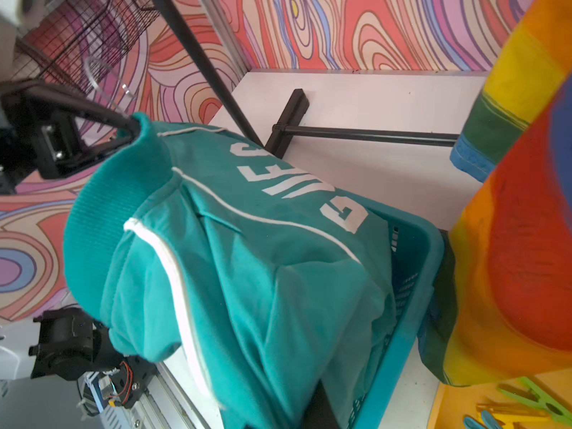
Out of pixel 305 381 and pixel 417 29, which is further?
pixel 417 29

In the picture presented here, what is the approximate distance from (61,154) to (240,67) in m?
0.73

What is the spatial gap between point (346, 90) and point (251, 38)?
0.37 m

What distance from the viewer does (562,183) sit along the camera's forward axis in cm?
6.9

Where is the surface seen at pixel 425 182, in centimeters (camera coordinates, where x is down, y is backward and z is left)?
(-4.9, -39.0, -22.9)

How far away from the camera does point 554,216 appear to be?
7.4cm

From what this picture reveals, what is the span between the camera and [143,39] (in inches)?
23.53

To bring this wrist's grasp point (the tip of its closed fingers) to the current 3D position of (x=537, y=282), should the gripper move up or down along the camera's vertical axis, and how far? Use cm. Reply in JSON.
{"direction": "up", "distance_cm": 2.7}

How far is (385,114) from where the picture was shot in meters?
0.49

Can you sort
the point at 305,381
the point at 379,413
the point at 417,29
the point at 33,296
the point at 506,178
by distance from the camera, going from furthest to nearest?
the point at 33,296, the point at 417,29, the point at 379,413, the point at 506,178, the point at 305,381

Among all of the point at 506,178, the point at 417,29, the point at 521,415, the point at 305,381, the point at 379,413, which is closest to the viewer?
the point at 305,381

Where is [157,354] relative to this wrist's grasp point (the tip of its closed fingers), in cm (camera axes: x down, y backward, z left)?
(1.5, -2.7, 6.7)

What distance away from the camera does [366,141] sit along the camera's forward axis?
476 millimetres

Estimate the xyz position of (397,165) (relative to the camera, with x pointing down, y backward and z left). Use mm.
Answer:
(-82, -426, -199)

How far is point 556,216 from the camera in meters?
0.07

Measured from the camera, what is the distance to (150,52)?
61.9cm

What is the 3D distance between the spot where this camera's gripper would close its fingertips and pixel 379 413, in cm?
17.5

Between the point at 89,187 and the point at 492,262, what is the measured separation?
0.21 meters

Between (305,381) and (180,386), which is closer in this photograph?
(305,381)

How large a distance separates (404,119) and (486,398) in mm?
418

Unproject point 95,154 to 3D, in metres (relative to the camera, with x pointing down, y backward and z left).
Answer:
(-0.051, -0.220, 0.173)

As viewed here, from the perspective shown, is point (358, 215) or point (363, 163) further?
point (363, 163)

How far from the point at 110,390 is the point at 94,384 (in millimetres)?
64

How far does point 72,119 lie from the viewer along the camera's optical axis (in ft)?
0.70

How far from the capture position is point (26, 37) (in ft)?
1.48

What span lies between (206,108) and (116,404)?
721 millimetres

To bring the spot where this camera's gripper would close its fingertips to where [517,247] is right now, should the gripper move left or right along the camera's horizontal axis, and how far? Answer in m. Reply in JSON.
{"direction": "right", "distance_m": 0.088}
